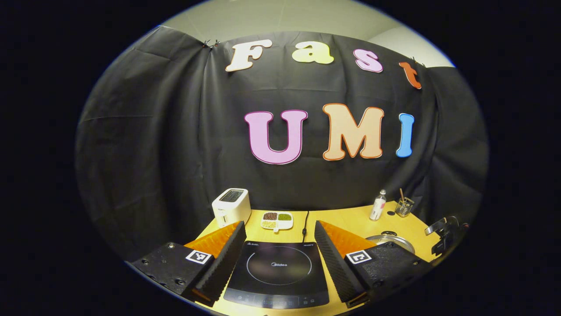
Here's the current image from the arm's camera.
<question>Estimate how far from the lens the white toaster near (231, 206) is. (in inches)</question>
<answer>~20.0 inches</answer>
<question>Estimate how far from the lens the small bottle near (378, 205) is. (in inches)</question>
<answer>~20.5 inches</answer>
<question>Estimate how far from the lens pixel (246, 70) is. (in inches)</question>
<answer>~24.6 inches</answer>
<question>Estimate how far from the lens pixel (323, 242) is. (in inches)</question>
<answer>~4.1 inches</answer>
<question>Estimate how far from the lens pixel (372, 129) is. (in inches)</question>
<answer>~23.0 inches</answer>
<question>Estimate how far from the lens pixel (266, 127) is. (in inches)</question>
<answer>~26.6 inches</answer>
